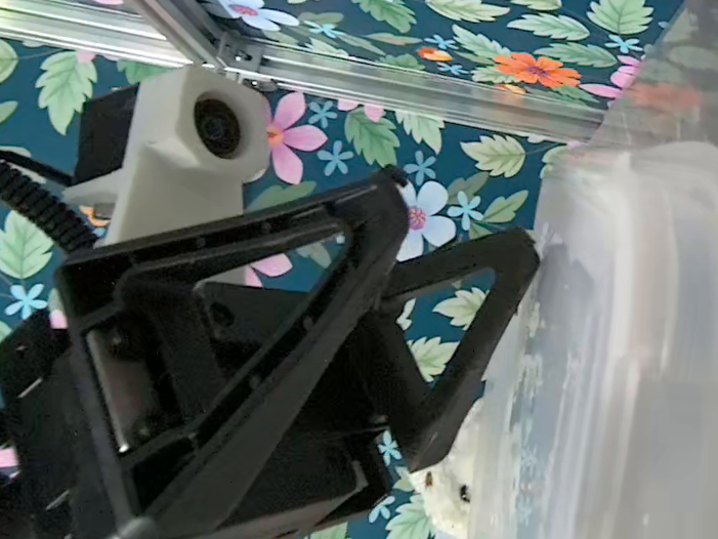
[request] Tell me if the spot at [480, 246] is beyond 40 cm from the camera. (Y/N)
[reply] N
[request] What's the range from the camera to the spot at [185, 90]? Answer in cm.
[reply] 24 cm
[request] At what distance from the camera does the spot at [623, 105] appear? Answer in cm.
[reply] 50 cm
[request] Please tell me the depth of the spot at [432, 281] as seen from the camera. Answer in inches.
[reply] 10 in
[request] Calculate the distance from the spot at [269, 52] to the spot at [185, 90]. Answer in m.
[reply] 0.56 m
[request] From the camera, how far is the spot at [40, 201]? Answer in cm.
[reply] 24 cm
